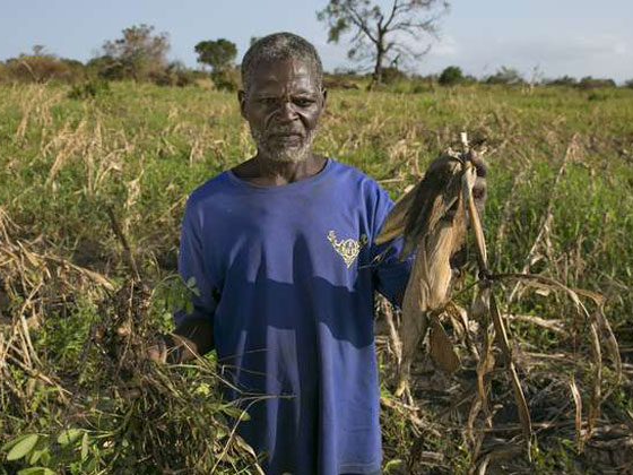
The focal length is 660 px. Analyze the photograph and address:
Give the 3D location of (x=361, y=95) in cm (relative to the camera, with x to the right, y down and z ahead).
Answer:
(79, -251, 1169)

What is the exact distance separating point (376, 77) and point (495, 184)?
18.3 meters

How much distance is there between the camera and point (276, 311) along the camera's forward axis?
1422 millimetres

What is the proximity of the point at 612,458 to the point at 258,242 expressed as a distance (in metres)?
1.70

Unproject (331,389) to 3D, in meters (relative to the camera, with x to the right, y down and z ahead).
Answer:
(0.03, 0.33, 1.42)

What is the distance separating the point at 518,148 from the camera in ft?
20.2

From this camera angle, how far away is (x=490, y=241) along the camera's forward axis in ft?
11.6

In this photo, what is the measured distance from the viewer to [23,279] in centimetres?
298

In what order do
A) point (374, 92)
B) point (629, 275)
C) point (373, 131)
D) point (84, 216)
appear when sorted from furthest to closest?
1. point (374, 92)
2. point (373, 131)
3. point (84, 216)
4. point (629, 275)

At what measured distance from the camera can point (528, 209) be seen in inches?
147

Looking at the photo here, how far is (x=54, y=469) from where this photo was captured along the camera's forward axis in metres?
1.21

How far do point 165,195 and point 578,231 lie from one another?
2600mm

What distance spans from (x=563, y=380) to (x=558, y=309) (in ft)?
2.13

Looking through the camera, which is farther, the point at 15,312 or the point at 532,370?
the point at 532,370

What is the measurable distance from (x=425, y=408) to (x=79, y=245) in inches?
96.1

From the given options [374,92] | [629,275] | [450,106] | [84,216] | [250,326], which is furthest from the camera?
[374,92]

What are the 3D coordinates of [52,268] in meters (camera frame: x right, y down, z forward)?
(-1.18, 0.14, 2.93)

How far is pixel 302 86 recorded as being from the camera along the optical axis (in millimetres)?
1423

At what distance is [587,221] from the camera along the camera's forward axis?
3.69 metres

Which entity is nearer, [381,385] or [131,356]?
[131,356]

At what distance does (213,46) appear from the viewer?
34388 millimetres

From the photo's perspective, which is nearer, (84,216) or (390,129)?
(84,216)

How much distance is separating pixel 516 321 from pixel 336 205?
1928 millimetres
